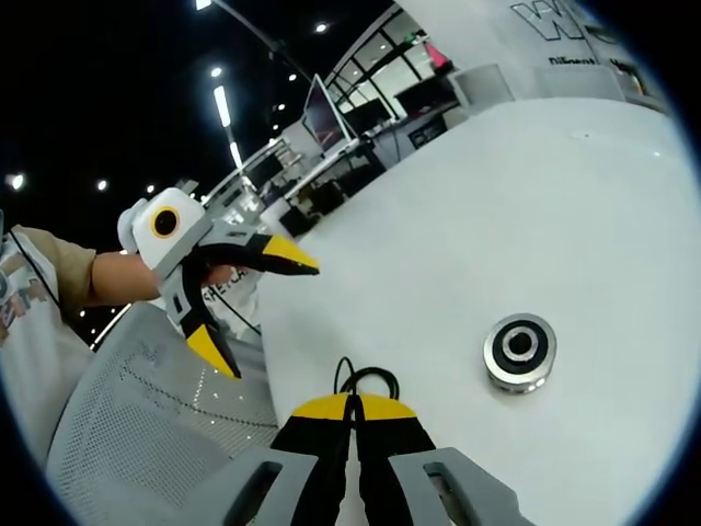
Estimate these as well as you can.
Give me the direct distance from the surface at [532, 156] to the surface at [500, 429]. Answer in centimetres. A rough figure will do. Use a full sentence. -> The distance from the surface at [532, 156] to the surface at [500, 429] is 36 cm.
For this image, determine the depth of the surface at [448, 128]. Answer in centimetres. A rough figure will do. Use a full sentence. -> The surface at [448, 128] appears at a camera distance of 163 cm.
The surface at [500, 429] and the surface at [532, 156]: which is further from the camera? Use a full sentence. -> Seen from the camera, of the surface at [500, 429] and the surface at [532, 156] the further one is the surface at [532, 156].
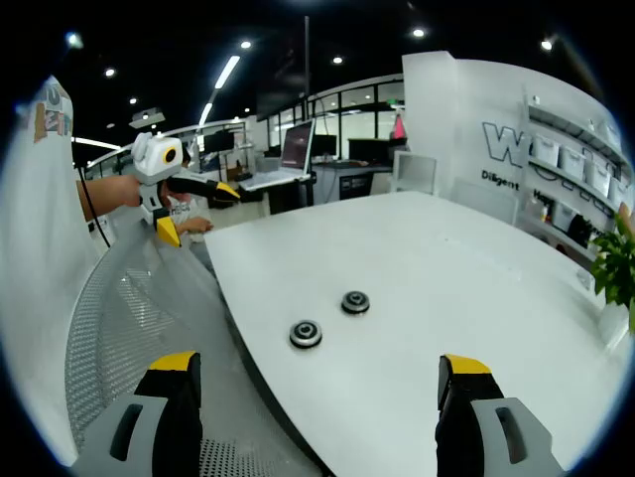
Give me the direct distance from the surface at [396, 185] to the surface at [436, 304]. Answer in centimetres. A rough figure will do. Use a full sentence. -> The distance from the surface at [396, 185] to the surface at [436, 304] is 171 cm.
For this image, determine the depth of the surface at [463, 210]. Answer in centimetres. A rough figure will do. Use a full sentence. -> The surface at [463, 210] appears at a camera distance of 82 cm.
The surface at [464, 189] and the surface at [436, 304]: which is further from the camera? Use a full sentence. -> Seen from the camera, of the surface at [464, 189] and the surface at [436, 304] the further one is the surface at [464, 189].
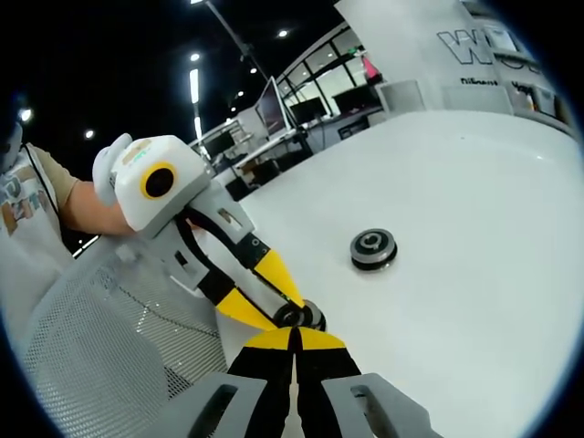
Give me the direct distance from the surface at [195, 165] to the surface at [303, 173]. Answer in centimetres. A rough figure will do. Use a full sentence. -> The distance from the surface at [195, 165] to the surface at [303, 173] is 42 cm.
For this image, determine the depth of the surface at [195, 165]. Answer in centimetres. A rough figure will do. Use a full sentence. -> The surface at [195, 165] appears at a camera distance of 12 cm.
The surface at [303, 173] and the surface at [165, 161]: which is further from the camera? Use a full sentence. -> Seen from the camera, of the surface at [303, 173] and the surface at [165, 161] the further one is the surface at [303, 173].
